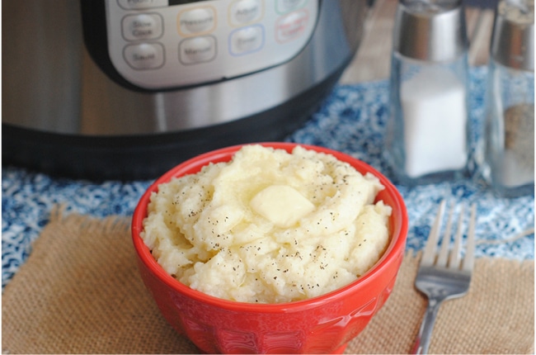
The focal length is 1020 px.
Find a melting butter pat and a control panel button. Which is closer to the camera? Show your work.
Melting butter pat: pixel (281, 205), depth ≈ 45.4 cm
Control panel button: pixel (144, 55), depth ≈ 53.7 cm
Comparison: 45.4 < 53.7
Closer to the camera: melting butter pat
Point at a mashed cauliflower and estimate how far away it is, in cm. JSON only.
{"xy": [268, 226], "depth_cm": 45.0}
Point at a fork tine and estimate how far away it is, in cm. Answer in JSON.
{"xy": [470, 242], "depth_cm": 53.7}
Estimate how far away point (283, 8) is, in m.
0.549
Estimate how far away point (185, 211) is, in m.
0.458
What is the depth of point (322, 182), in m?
0.473
